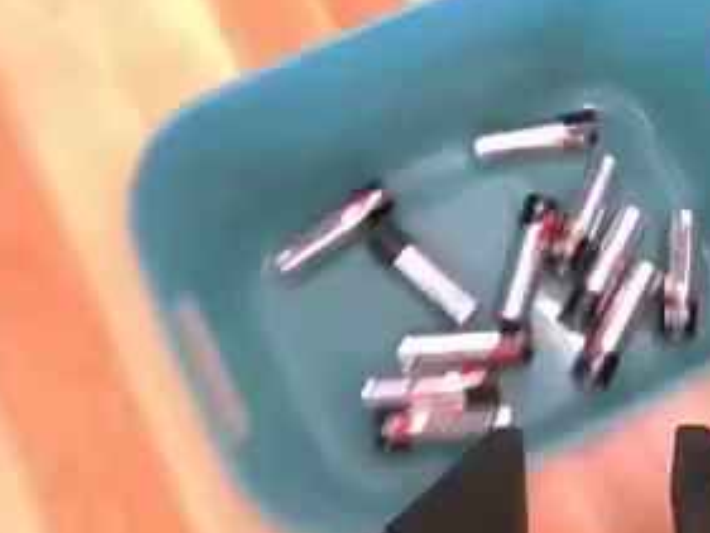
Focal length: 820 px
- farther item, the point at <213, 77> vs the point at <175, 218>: the point at <213, 77>
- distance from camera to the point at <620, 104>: 32.6 cm
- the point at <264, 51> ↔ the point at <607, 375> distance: 19.5 cm
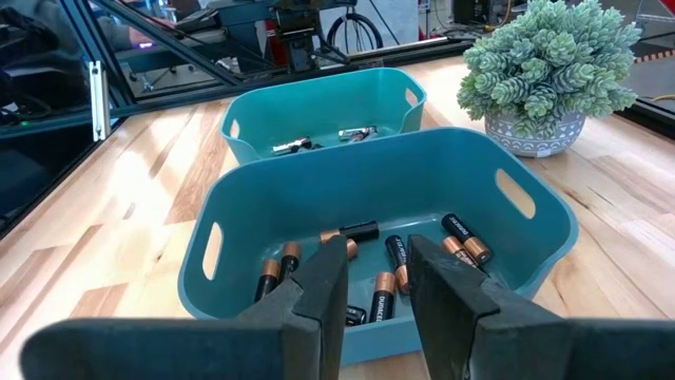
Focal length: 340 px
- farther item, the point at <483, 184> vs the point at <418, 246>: the point at <483, 184>
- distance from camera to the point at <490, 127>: 35.6 cm
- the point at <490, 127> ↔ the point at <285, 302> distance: 34.8 cm
